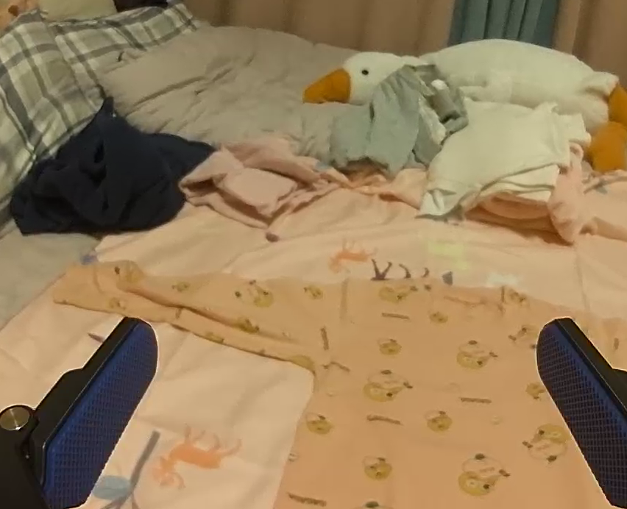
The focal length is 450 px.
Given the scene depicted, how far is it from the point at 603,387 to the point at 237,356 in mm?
443

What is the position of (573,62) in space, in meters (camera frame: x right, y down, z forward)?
(0.650, -0.467, 0.922)

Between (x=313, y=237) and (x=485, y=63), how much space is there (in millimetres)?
653

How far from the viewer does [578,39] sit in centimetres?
120.9

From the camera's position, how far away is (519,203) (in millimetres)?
688

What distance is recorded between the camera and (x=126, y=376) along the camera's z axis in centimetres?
10.1

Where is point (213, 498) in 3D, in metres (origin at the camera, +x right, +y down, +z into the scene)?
(-0.088, 0.212, 0.345)

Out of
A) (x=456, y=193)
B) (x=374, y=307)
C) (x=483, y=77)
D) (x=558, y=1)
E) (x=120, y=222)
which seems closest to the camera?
(x=374, y=307)

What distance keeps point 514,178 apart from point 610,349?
12.29 inches

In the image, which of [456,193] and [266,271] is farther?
[456,193]

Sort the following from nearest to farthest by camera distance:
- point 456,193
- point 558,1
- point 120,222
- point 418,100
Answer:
1. point 120,222
2. point 456,193
3. point 418,100
4. point 558,1

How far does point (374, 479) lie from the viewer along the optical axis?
0.371 m

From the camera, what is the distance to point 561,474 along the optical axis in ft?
1.176

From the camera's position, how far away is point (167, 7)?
1.207 m

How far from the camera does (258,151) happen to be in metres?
0.770

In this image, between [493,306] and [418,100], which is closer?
[493,306]

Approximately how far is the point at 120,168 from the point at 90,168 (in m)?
0.047

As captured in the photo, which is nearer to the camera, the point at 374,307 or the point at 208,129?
the point at 374,307

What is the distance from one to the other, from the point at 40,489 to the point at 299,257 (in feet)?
1.927

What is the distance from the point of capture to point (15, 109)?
2.114ft

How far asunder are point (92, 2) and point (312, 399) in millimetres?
1198

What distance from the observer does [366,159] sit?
0.785 m

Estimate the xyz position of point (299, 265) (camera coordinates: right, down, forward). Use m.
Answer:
(-0.020, 0.016, 0.631)
